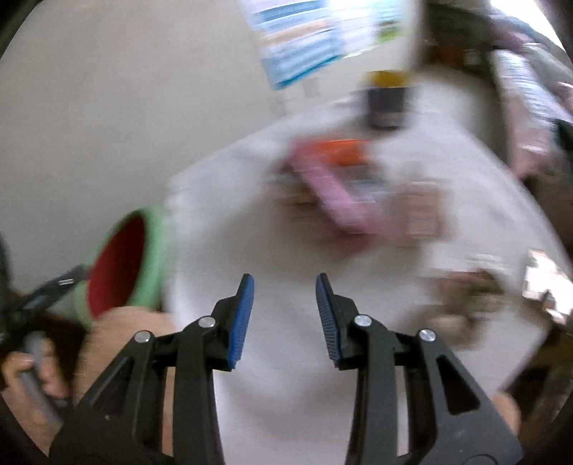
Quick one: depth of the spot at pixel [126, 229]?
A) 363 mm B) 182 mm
A
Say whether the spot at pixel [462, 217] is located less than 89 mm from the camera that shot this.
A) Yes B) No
B
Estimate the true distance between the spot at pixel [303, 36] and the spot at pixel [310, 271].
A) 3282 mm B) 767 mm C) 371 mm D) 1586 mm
B
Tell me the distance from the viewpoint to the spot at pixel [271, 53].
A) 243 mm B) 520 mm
B
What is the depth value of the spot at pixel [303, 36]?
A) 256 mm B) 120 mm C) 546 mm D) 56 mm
C
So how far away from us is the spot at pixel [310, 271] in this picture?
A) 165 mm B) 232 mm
B
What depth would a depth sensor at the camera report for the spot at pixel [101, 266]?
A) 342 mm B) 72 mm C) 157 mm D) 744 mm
A
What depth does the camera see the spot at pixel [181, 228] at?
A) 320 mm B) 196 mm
A
